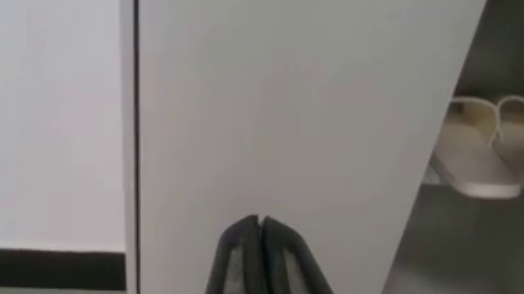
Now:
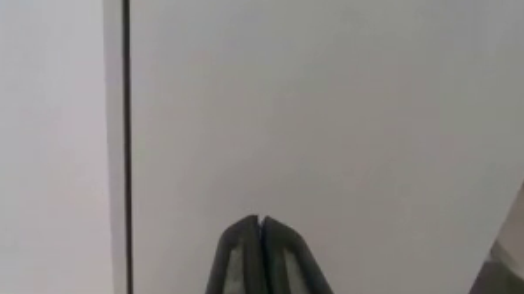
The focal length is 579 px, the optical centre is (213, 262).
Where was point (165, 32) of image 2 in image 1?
out of view
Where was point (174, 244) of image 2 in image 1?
[176, 152]
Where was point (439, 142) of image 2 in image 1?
[382, 64]
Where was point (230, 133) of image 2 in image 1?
[219, 56]
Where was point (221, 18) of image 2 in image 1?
out of view
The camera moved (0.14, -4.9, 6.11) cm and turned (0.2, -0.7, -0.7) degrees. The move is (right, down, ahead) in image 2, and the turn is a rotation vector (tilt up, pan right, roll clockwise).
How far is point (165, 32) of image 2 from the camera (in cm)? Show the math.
Match in image 1: out of view, so can't triangulate
Depth ≈ 18.3 cm
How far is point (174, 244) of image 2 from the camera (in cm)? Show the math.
Match in image 1: (176, 152)
Lens distortion: small
Corrected for the turn = (176, 152) rotated by (-0.2, 0.7, 0.7) degrees = (184, 154)
Parallax in y = 154 − 244 = -90 px
Pixels from centre = 154 − 262 = -108 px
Depth = (focal length × move down − pixels from centre × move ahead) ÷ parallax = (579 × (-4.9) − (-108) × 6.11) ÷ (-90) = (-2837.1 − (-659.88)) ÷ (-90) = -2177.22 ÷ (-90) = 24.2 cm
